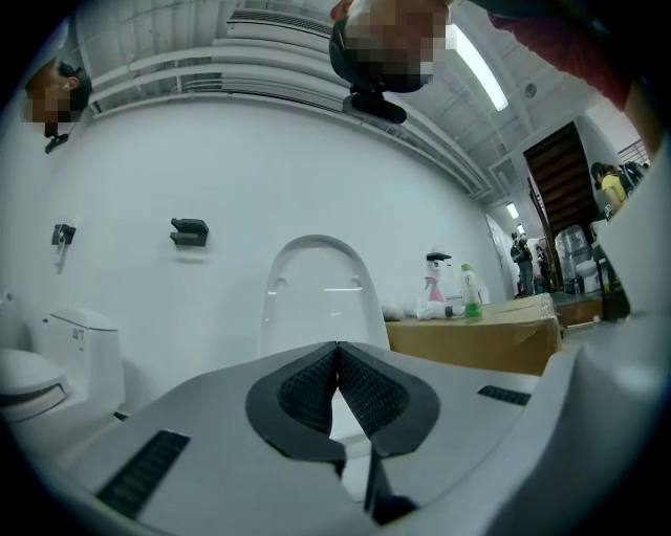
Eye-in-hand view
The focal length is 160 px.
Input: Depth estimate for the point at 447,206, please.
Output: From where the picture was taken, the point at 447,206 is about 1.87 m away.
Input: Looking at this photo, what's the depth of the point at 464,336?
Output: Relative to the camera, the point at 464,336 sits at a depth of 0.28 m.
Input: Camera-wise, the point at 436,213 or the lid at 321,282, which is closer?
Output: In the depth comparison of the point at 436,213 and the lid at 321,282, the closer one is the lid at 321,282.
